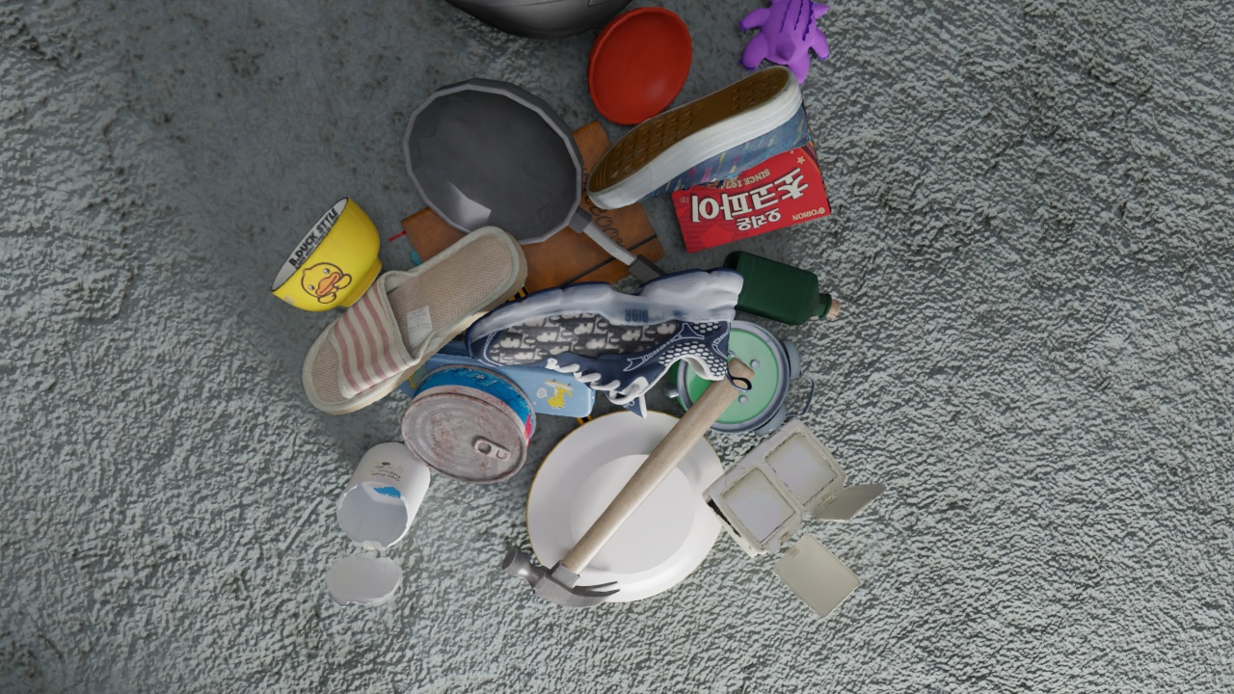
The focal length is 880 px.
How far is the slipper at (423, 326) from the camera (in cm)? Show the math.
Opposite edges: (307, 398), (512, 236)
True size parallel to the image plane ~ 25.6 cm
Apparent size = sqrt((512 - 307)**2 + (398 - 236)**2) = 261 px
Depth = focal length * true size / apparent size = 880 * 25.6 / 261 = 86.3 cm
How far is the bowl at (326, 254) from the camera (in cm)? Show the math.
Opposite edges: (364, 210), (287, 303)
True size parallel to the image plane ~ 11.8 cm
Apparent size = sqrt((364 - 287)**2 + (303 - 210)**2) = 121 px
Depth = focal length * true size / apparent size = 880 * 11.8 / 121 = 85.8 cm
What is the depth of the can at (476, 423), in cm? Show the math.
Opposite edges: (400, 426), (534, 425)
True size parallel to the image plane ~ 13.7 cm
Apparent size = sqrt((534 - 400)**2 + (426 - 425)**2) = 134 px
Depth = focal length * true size / apparent size = 880 * 13.7 / 134 = 90.0 cm
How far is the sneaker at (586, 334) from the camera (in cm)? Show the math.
Opposite edges: (465, 343), (735, 312)
True size parallel to the image plane ~ 25.7 cm
Apparent size = sqrt((735 - 465)**2 + (343 - 312)**2) = 272 px
Depth = focal length * true size / apparent size = 880 * 25.7 / 272 = 83.1 cm
